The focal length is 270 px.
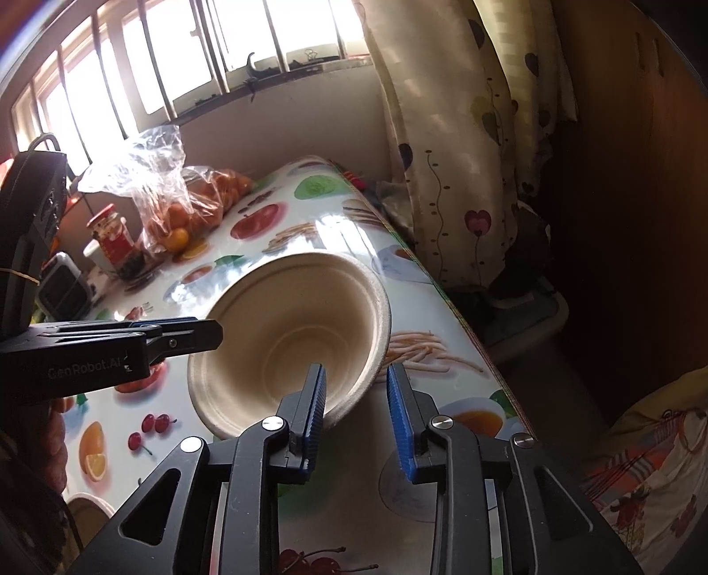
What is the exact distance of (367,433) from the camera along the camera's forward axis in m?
0.14

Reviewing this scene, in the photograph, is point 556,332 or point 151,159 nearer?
point 151,159

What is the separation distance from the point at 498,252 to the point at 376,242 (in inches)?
9.56

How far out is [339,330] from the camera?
183mm

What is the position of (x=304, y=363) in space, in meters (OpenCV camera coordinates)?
(-0.034, 0.043, 0.181)

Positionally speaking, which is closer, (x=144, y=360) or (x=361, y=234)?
(x=144, y=360)

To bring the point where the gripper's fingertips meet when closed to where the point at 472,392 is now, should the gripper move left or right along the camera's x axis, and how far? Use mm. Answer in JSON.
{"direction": "right", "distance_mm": 69}

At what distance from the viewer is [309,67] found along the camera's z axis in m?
0.43

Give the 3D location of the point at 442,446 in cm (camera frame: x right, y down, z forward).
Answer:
(2.7, 4.4, 7.1)

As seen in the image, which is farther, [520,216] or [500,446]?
[520,216]

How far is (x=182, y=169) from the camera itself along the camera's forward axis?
0.38m

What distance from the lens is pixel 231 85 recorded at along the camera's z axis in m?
0.43

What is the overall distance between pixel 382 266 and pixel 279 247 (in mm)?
132

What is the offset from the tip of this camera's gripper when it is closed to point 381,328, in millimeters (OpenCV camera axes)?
(12, -23, -3)

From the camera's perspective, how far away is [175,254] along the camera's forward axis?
37.3 cm

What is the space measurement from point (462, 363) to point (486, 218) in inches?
11.44

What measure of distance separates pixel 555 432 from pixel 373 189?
774mm

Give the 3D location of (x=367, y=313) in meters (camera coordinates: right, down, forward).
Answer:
(0.008, 0.007, 0.157)

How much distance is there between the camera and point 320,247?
272 mm

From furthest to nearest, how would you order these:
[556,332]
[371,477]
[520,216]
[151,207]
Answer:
1. [556,332]
2. [520,216]
3. [151,207]
4. [371,477]

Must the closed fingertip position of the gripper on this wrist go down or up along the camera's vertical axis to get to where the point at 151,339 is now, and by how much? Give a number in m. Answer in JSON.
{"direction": "up", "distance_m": 0.020}

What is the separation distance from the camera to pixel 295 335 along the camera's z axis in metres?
0.19

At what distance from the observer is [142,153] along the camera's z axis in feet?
1.09

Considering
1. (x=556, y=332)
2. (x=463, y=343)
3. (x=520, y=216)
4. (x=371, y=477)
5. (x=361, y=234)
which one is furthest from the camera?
(x=556, y=332)

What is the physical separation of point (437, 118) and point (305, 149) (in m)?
0.34

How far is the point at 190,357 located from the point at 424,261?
37.8cm

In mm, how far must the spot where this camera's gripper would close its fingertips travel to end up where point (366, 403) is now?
37
